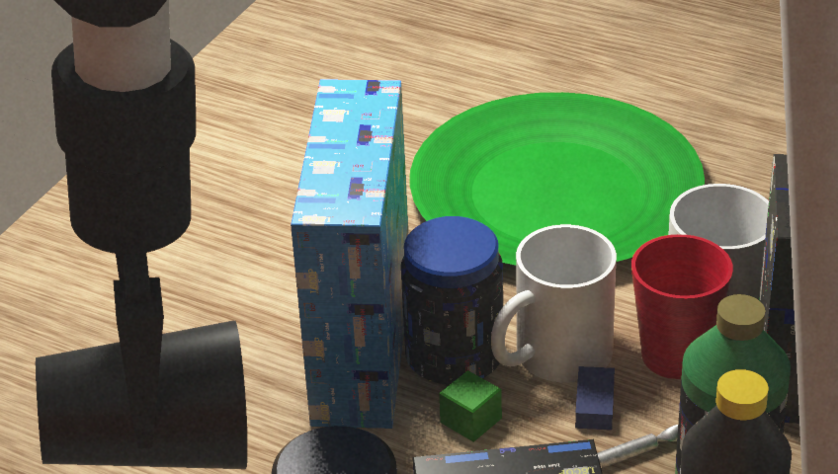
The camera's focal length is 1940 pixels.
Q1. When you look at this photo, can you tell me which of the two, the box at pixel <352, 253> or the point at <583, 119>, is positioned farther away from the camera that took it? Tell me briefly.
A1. Farther: the point at <583, 119>

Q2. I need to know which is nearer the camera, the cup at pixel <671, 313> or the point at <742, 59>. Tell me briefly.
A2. The cup at pixel <671, 313> is the nearer one.

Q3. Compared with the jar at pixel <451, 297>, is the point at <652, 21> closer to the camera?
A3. No.

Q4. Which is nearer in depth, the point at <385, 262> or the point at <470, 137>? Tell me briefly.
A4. The nearer one is the point at <385, 262>.

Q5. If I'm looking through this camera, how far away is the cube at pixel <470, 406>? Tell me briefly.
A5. Estimated at 1.36 m.

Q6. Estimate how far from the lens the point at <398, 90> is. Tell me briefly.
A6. I'd estimate 1.39 m.

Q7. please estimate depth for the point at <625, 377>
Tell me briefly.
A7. Roughly 1.42 m from the viewpoint.

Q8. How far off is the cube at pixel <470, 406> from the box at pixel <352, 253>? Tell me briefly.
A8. Looks like 0.15 m.

